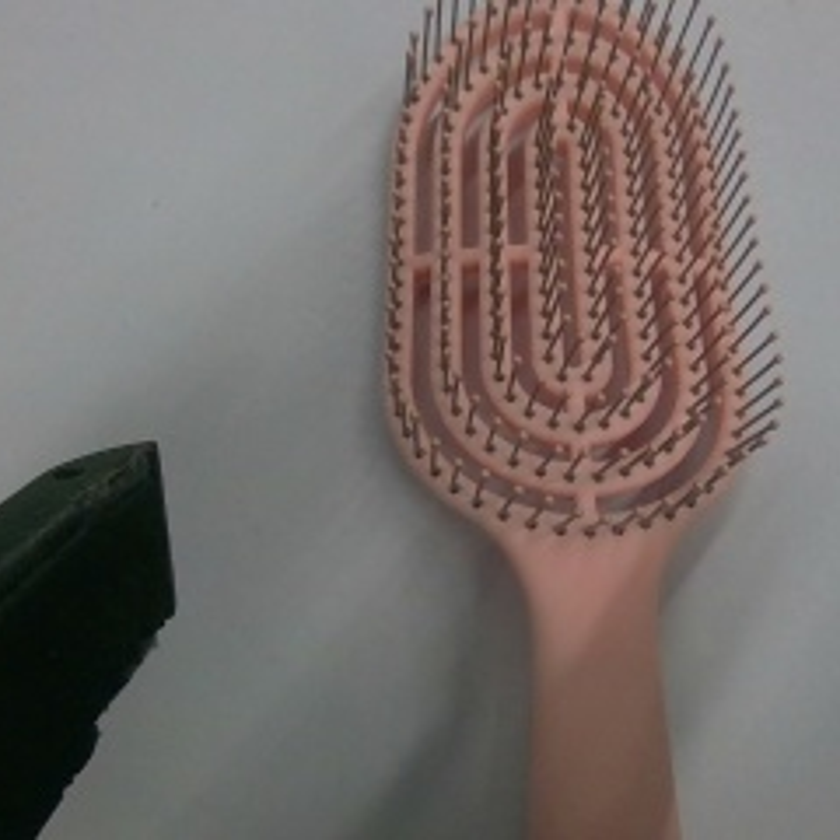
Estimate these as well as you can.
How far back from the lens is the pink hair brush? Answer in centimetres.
roughly 14.7 cm

